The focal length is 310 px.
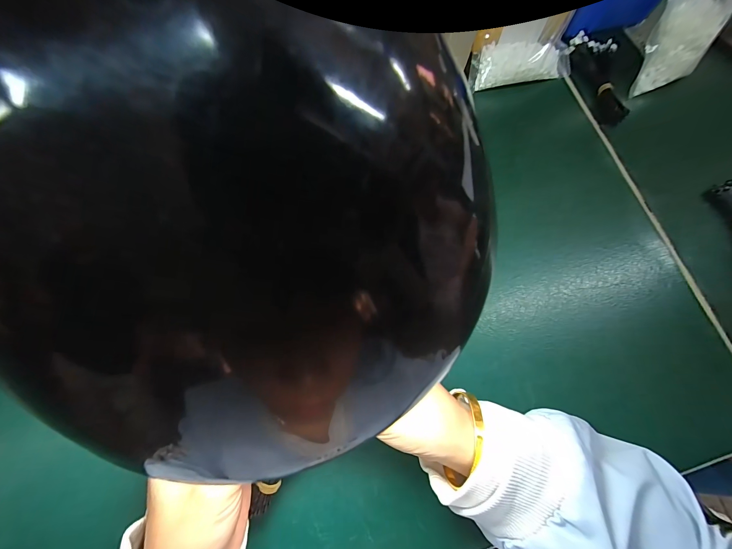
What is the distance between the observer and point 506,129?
14.33 inches

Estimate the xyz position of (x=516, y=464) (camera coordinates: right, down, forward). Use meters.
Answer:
(0.086, 0.109, 0.178)

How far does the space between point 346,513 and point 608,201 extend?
15.10 inches

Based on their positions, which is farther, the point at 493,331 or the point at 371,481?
the point at 493,331

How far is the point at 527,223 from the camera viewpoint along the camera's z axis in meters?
0.319

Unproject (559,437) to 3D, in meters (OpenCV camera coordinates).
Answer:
(0.120, 0.102, 0.193)

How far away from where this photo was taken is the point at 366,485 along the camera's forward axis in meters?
0.244

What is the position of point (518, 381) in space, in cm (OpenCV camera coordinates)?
(13.4, 9.4, 27.1)

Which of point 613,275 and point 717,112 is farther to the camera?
point 717,112

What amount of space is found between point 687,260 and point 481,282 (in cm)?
20.9

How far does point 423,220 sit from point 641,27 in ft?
1.304

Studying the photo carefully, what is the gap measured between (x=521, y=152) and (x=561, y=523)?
33.5 centimetres

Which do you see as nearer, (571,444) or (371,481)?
(571,444)

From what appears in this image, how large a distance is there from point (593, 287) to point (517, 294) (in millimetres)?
77

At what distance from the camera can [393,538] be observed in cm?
23.2

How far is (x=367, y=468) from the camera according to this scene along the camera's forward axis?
249 mm

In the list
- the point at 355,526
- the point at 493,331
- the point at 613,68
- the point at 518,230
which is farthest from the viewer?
the point at 613,68

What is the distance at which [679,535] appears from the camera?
0.189 meters

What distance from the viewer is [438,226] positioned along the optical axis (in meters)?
0.335

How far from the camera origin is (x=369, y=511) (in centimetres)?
23.8

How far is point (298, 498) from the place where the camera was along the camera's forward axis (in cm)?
23.7

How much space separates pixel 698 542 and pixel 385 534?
0.194m

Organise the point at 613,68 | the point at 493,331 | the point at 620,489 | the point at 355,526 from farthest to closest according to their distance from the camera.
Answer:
the point at 613,68 > the point at 493,331 > the point at 355,526 > the point at 620,489
